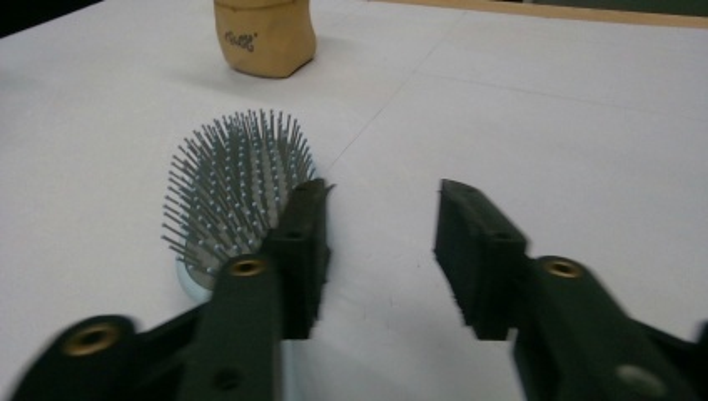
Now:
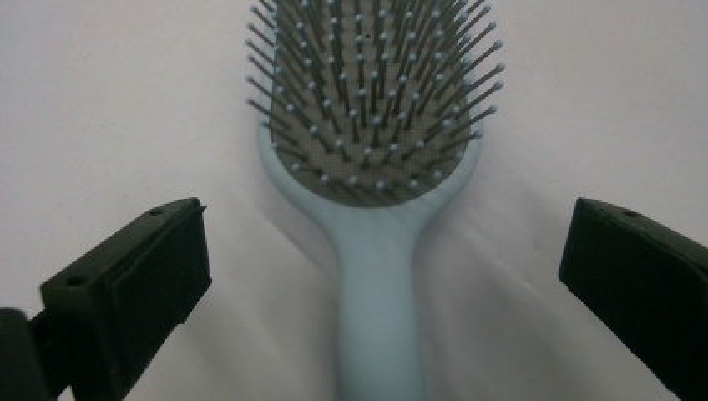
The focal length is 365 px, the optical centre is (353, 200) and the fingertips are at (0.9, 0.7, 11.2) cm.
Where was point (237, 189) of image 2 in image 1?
[166, 312]
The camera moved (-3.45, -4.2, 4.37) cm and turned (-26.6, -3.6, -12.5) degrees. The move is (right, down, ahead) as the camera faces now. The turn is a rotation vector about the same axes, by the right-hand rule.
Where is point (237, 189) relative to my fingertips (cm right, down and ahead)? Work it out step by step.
In image 1: (166, 312)
Lens distortion: small
With the camera's turn undone = (166, 312) rotated by (26.6, 3.6, 12.5) degrees = (195, 100)
Disparity in y = 100 − 189 = -89 px
Pixels from centre = 100 − 200 = -100 px
Depth = (focal length × move down − pixels from centre × move ahead) / disparity = (365 × (-4.2) − (-100) × 4.37) / (-89) = (-1533 − (-437)) / (-89) = -1096 / (-89) = 12.3 cm
Right of the camera = (x − centre x) × depth / focal length = (237 − 353) × 12.3 / 365 = -3.9 cm
Down from the camera = (y − centre y) × depth / focal length = (189 − 200) × 12.3 / 365 = -0.4 cm
Offset = (right, down, depth) − fingertips = (-3.9, -0.4, 12.3) − (0.9, 0.7, 11.2) = (-4.8, -1.1, 1.1) cm
Between the fingers? maybe
